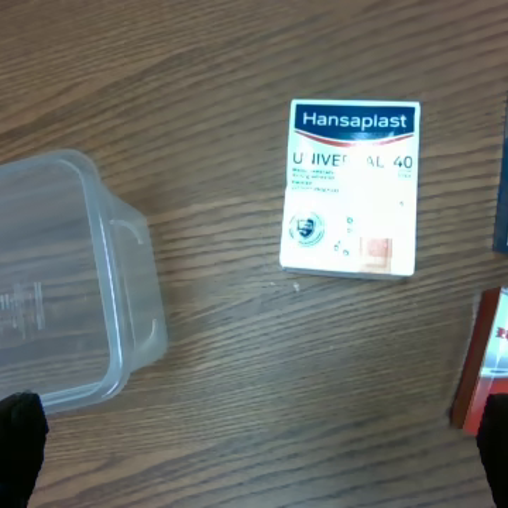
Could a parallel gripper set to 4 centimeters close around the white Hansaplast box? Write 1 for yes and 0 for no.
0
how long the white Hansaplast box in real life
Estimated 10.9 centimeters.
